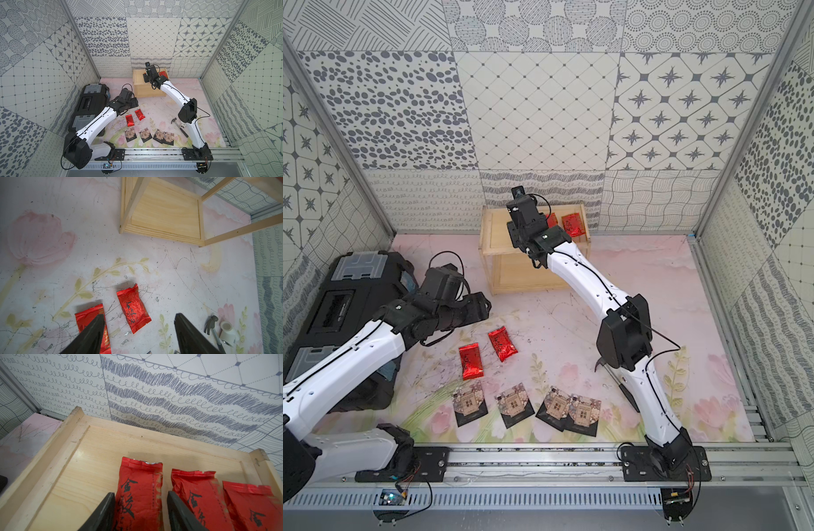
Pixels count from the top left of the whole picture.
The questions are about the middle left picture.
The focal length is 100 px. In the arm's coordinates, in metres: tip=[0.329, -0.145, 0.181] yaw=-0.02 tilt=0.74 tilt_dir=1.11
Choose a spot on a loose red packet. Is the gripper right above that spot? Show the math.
Loose red packet: pixel (89, 318)
Spot straight below the gripper: (115, 297)
Gap right in the picture ≈ -0.054 m
Gap up in the picture ≈ -0.034 m
Picture right, in the arm's axes = (cos(yaw), sin(yaw)) = (cos(-0.02), sin(-0.02)) = (1.000, -0.020)
Picture up, in the arm's axes = (-sin(yaw), cos(yaw)) = (0.020, 1.000)
Move = gap right · picture right + gap up · picture up = -0.054 · (1.000, -0.020) + (-0.034) · (0.020, 1.000) = (-0.055, -0.033) m
New position = tip + move = (0.329, -0.145) + (-0.055, -0.033) = (0.274, -0.178) m
Distance to move = √((-0.055)² + (-0.033)²) = 0.064 m
Lined up (within 0.02 m)? 0.064 ≥ 0.02, so no
